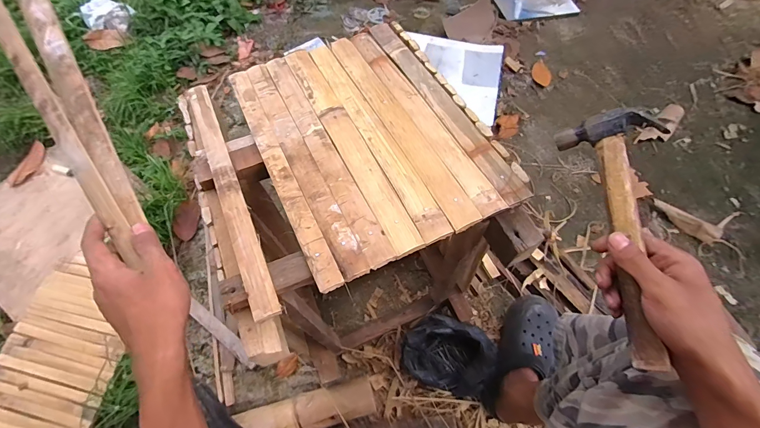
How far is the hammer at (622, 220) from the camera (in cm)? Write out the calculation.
Edge pixels: (581, 122), (669, 371)
Actual size across the view ≈ 25.3 cm
Apparent size = √((669 − 581)² + (371 − 122)²) = 264 px
Focal length ≈ 350 px
Depth = focal length × actual size ÷ apparent size = 350 × 25.3 ÷ 264 = 33.5 cm
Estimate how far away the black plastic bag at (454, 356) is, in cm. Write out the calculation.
Edge pixels: (403, 338), (492, 370)
Actual size across the view ≈ 21.0 cm
Apparent size = √((492 − 403)² + (370 − 338)²) = 95 px
Depth = focal length × actual size ÷ apparent size = 350 × 21.0 ÷ 95 = 77.4 cm
